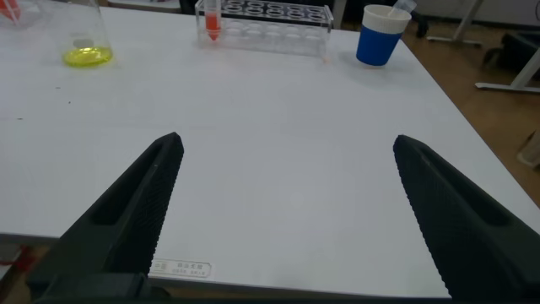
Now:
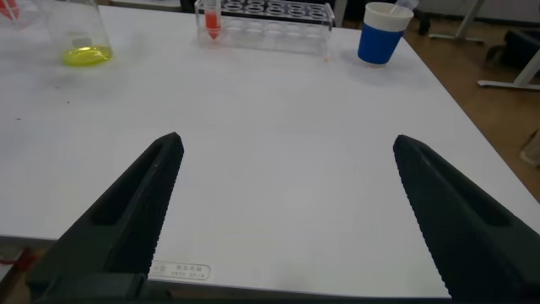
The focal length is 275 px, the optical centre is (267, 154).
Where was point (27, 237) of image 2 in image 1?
[29, 235]
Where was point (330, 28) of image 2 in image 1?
[329, 30]
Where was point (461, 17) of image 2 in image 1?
[459, 20]
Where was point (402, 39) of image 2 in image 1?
[400, 41]
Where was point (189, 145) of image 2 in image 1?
[188, 145]
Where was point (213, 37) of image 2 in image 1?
[213, 38]
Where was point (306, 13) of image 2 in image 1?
[305, 15]
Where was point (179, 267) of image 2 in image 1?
[180, 264]
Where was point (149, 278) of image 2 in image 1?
[151, 276]
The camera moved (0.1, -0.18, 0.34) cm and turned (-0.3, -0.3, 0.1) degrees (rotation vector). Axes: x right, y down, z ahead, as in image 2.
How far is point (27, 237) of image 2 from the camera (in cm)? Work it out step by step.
In image 1: (29, 235)
Lens distortion: small
Without the rotation = (29, 235) rotated by (0.3, 0.3, -0.1) degrees = (32, 233)
Disparity in x = 32 - 27 = 5 px, too small to triangulate
Estimated depth ≈ 22.5 cm
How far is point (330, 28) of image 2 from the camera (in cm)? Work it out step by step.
In image 1: (329, 30)
Lens distortion: small
Without the rotation = (329, 30) rotated by (0.3, 0.3, -0.1) degrees = (330, 28)
Disparity in x = 330 - 330 = 0 px, too small to triangulate
Estimated depth ≈ 49.0 cm
